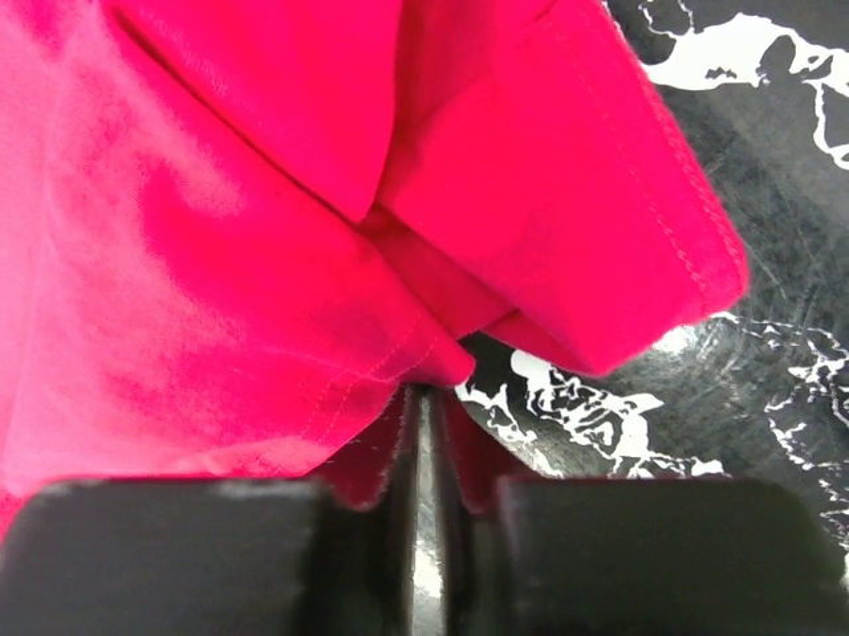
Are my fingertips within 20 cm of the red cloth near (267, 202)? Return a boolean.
true

